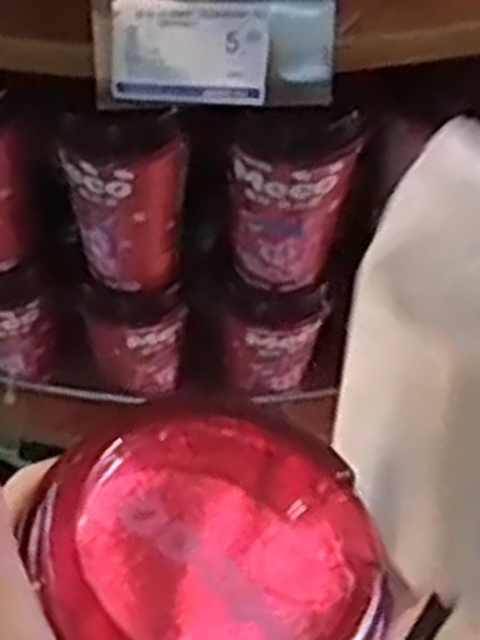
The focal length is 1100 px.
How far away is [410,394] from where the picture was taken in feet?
1.186

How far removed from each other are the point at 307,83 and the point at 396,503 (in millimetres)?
200

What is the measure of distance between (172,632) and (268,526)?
36 mm

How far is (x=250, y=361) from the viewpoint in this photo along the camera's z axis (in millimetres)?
730

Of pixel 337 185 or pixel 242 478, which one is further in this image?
pixel 337 185

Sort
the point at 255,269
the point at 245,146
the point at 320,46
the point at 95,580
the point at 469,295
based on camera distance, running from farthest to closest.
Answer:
the point at 255,269
the point at 245,146
the point at 320,46
the point at 469,295
the point at 95,580

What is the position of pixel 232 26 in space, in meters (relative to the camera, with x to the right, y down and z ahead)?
(-0.004, -0.123, 0.474)

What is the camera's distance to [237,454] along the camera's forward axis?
0.256 metres

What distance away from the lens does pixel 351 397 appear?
36.3 centimetres

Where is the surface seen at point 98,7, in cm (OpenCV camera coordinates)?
(-6.1, -13.2, 47.1)

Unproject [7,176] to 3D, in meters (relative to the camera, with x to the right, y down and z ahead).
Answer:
(-0.127, -0.078, 0.599)

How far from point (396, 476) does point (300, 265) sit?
0.285 metres

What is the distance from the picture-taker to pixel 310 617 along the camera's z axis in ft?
0.787

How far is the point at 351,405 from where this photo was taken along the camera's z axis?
36.4cm

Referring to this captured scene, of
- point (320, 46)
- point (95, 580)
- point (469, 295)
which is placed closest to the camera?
point (95, 580)

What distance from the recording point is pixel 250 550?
247 millimetres

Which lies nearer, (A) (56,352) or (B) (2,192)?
(B) (2,192)

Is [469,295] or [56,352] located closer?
[469,295]

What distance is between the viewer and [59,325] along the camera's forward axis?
2.402 feet

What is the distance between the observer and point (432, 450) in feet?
1.203

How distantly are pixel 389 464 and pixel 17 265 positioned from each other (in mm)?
362

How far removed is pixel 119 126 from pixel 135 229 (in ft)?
0.228

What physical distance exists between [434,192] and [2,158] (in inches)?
11.79
